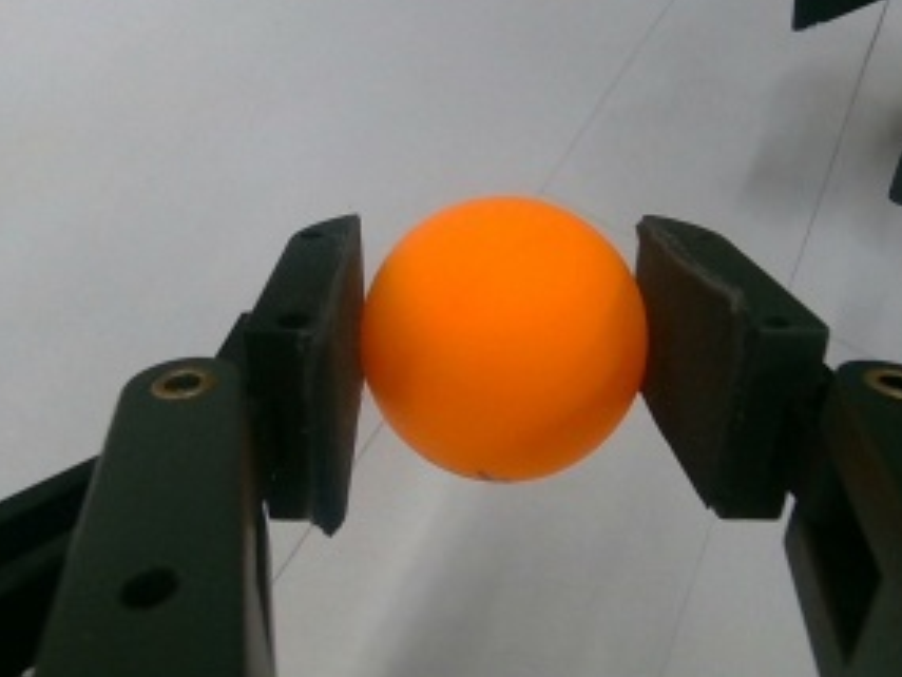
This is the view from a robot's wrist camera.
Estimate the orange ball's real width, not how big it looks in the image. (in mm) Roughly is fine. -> 42
